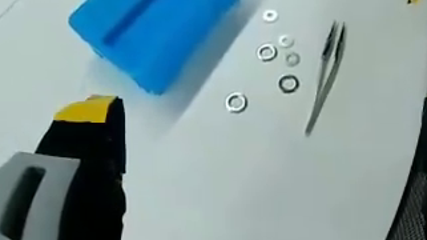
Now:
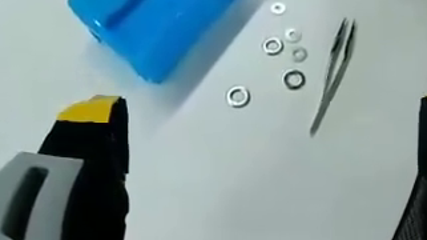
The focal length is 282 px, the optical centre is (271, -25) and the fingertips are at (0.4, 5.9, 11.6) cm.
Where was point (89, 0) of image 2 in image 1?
[89, 17]
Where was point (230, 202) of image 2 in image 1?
[233, 201]
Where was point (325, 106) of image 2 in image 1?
[318, 108]
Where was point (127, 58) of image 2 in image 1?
[127, 71]
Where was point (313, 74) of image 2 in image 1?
[306, 77]
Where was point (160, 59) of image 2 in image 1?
[160, 71]
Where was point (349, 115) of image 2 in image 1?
[342, 115]
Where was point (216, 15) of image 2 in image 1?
[211, 26]
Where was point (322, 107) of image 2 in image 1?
[316, 109]
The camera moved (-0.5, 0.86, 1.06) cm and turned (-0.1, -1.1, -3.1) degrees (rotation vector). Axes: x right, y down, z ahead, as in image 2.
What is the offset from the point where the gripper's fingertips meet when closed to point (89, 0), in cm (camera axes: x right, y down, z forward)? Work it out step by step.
In image 1: (89, 17)
Lens distortion: too large to triangulate
Estimated depth ≈ 24.9 cm
Right of the camera ≈ -19.0 cm
Down from the camera ≈ 2.6 cm
Offset = (right, down, depth) - fingertips = (-19.0, 2.6, 24.9) - (0.4, 5.9, 11.6) = (-19.4, -3.3, 13.3) cm
Between the fingers? no
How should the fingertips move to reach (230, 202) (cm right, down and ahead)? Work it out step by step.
In image 1: (233, 201)
Lens distortion: too large to triangulate
Estimated depth ≈ 14.9 cm
Right of the camera ≈ -2.9 cm
Down from the camera ≈ 15.8 cm
Offset = (right, down, depth) - fingertips = (-2.9, 15.8, 14.9) - (0.4, 5.9, 11.6) = (-3.3, 9.9, 3.3) cm
Between the fingers? no
